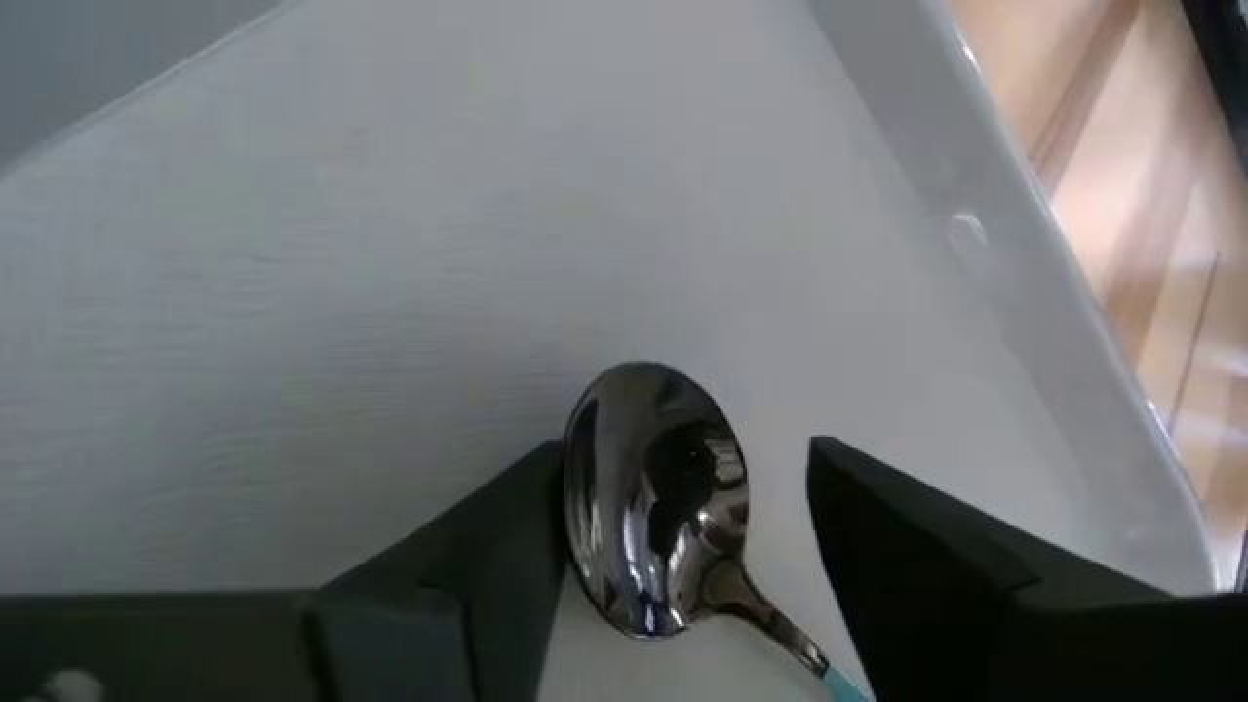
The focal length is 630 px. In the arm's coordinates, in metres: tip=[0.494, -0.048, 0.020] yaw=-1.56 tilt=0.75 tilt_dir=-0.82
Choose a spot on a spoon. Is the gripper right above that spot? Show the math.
Spoon: at (656, 488)
Where the gripper would land: (679, 467)
Error right in the picture ≈ -0.005 m
Error up in the picture ≈ -0.004 m
Picture right, in the arm's axes = (cos(yaw), sin(yaw)) = (cos(-1.56), sin(-1.56)) = (0.011, -1.000)
Picture up, in the arm's axes = (-sin(yaw), cos(yaw)) = (1.000, 0.011)
Move = error right × picture right + error up × picture up = -0.005 × (0.011, -1.000) + (-0.004) × (1.000, 0.011) = (-0.004, 0.005) m
New position = tip + move = (0.494, -0.048) + (-0.004, 0.005) = (0.490, -0.043) m
Length of the move = √((-0.004)² + 0.005²) = 0.006 m
Lined up (within 0.02 m)? 0.006 < 0.02, so yes
